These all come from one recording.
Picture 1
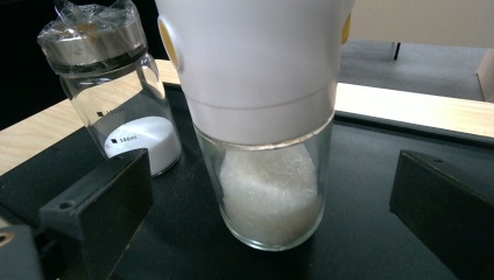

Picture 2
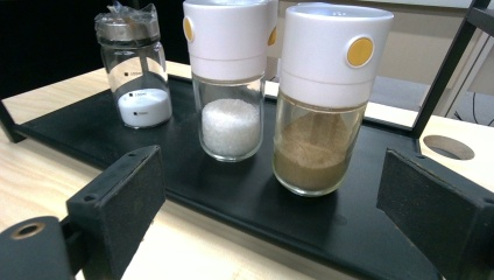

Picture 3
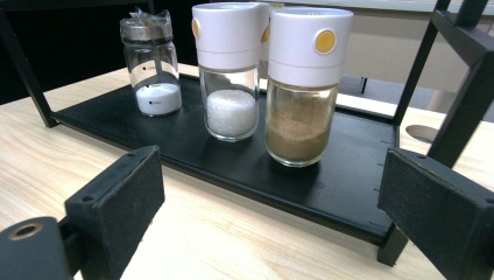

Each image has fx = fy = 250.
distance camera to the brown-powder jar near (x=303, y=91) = 19.2 cm
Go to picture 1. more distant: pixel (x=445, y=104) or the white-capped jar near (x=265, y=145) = pixel (x=445, y=104)
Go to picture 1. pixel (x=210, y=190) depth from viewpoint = 18.0 cm
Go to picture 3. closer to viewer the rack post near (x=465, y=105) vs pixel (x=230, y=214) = the rack post near (x=465, y=105)
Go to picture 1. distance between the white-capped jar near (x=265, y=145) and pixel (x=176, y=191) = 11.6 cm
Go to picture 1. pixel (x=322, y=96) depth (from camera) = 8.3 cm
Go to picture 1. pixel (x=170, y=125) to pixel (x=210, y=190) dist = 5.9 cm
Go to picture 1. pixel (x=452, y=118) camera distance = 24.0 cm
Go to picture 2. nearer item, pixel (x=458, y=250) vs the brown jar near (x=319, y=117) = pixel (x=458, y=250)
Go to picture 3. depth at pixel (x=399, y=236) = 15.3 cm
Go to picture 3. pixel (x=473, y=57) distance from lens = 10.7 cm
